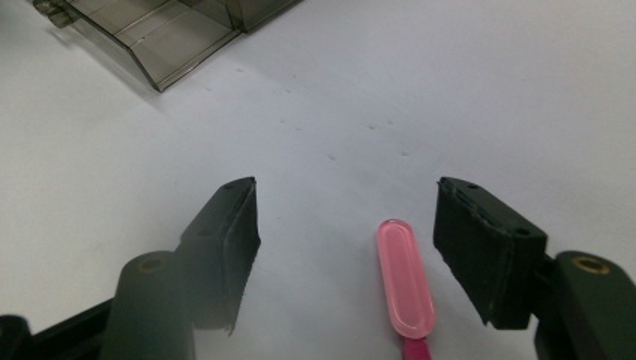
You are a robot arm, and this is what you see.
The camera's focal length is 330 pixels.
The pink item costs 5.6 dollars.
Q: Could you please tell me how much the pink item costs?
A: 5.6 dollars
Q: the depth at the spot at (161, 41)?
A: 22.0 cm
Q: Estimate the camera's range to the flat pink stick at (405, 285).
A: 11.6 cm
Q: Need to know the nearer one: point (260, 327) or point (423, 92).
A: point (260, 327)
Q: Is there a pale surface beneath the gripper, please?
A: Yes, there is a pale surface beneath the gripper.
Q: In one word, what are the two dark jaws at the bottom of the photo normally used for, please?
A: Gripping
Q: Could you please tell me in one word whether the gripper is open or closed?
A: Open
